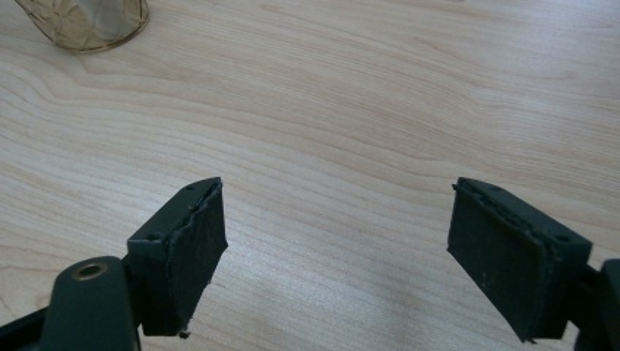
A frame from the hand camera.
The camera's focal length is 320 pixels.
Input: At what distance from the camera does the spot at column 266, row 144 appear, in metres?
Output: It's 0.170 m away.
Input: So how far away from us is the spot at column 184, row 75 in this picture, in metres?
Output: Maybe 0.201 m.
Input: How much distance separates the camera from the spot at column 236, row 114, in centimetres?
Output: Looks like 18.1 cm.
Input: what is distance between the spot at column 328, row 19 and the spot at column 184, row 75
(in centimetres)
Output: About 10.8 cm, straight-line.
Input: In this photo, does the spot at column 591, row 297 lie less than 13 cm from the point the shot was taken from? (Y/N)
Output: Y.
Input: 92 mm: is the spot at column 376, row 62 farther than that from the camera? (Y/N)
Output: Y.
